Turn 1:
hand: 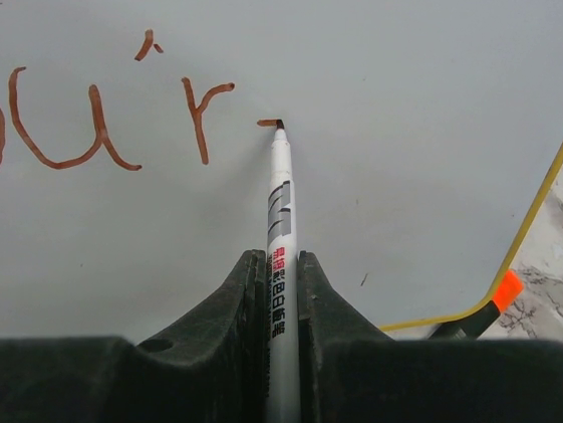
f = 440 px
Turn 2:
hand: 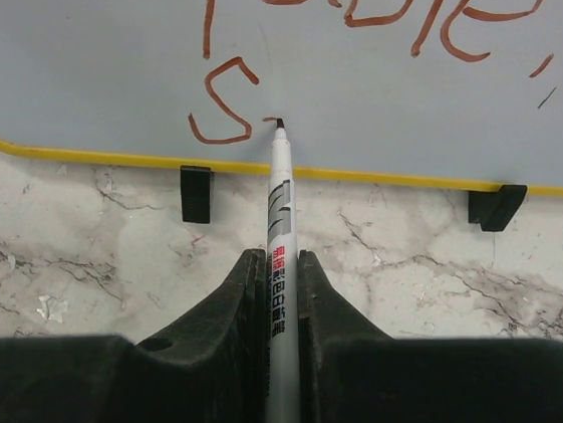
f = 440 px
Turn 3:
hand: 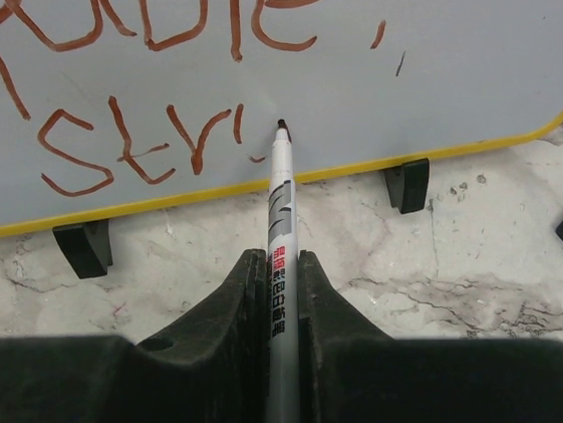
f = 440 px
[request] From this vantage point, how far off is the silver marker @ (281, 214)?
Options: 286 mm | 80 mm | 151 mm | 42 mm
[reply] 151 mm
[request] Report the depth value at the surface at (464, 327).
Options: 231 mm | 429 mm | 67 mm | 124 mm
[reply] 231 mm
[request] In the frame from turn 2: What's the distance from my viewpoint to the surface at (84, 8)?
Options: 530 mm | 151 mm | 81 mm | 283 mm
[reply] 151 mm
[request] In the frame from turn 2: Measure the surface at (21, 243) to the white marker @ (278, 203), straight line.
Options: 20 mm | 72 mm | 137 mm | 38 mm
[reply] 137 mm
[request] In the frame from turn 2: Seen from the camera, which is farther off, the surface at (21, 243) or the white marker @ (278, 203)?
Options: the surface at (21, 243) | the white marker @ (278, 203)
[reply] the surface at (21, 243)
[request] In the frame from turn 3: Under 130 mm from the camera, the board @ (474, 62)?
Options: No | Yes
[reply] No
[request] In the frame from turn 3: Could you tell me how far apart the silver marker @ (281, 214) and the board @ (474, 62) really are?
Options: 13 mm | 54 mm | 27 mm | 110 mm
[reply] 110 mm
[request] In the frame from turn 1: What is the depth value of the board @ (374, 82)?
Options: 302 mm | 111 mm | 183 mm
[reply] 183 mm
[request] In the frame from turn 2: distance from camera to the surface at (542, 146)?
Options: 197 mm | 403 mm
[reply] 197 mm
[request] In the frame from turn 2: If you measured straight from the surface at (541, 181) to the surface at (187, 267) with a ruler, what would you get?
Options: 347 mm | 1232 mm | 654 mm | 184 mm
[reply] 184 mm
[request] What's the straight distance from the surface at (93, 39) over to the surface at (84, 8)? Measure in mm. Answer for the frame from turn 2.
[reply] 11 mm
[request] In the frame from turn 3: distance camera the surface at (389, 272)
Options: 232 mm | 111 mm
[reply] 232 mm
